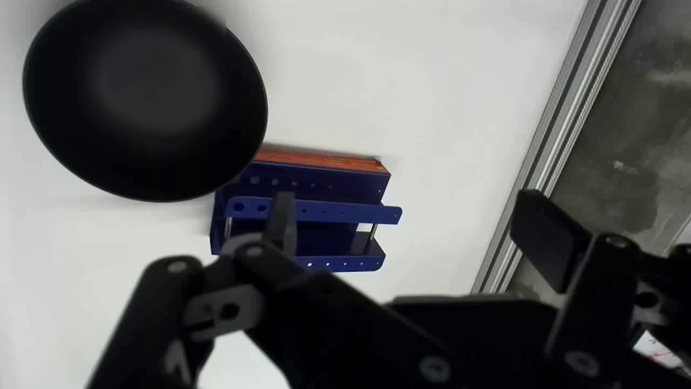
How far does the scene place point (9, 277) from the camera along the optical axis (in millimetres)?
408

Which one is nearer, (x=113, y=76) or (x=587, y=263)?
(x=587, y=263)

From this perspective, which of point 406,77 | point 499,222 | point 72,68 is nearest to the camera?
point 72,68

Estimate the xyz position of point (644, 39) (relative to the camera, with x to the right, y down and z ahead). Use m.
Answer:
(0.385, -0.203, 0.514)

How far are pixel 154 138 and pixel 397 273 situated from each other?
0.407m

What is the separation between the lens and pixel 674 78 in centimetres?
49.4

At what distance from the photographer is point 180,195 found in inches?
14.16

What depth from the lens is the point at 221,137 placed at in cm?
37.7

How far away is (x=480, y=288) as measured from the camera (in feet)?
2.333

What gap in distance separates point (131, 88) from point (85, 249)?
0.190 metres

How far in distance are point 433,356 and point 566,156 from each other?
623 millimetres

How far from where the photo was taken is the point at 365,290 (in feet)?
2.033

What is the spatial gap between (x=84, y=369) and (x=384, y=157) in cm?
47.0

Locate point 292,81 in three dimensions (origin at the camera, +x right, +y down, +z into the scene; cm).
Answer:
(-5.7, -12.0, 41.3)

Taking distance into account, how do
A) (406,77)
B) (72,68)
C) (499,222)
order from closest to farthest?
1. (72,68)
2. (406,77)
3. (499,222)

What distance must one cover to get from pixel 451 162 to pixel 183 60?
0.361m

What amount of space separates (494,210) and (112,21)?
1.813ft

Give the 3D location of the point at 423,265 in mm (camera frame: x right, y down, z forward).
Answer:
(123, 112, 645)

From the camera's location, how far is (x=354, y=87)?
1.448 feet

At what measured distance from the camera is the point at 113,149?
350 millimetres

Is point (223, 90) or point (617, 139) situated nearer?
point (223, 90)

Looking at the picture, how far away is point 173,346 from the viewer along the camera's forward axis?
0.080 m

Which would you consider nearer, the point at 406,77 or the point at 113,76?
the point at 113,76
